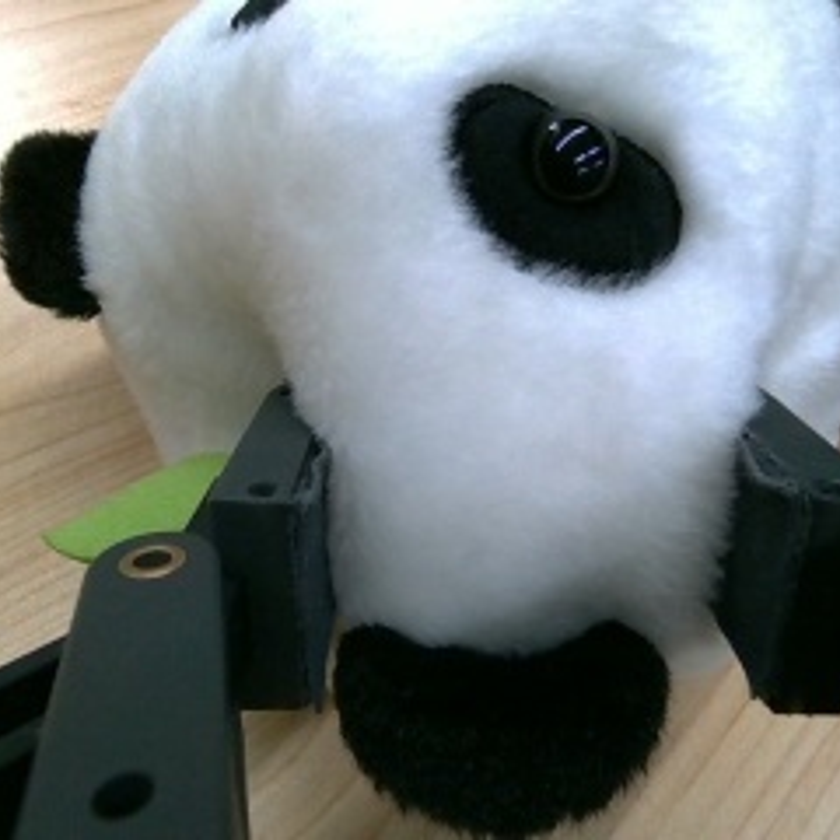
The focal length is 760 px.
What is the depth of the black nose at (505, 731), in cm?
9.3
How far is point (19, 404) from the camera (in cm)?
15.6
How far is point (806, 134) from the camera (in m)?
0.09
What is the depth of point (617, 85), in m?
0.08
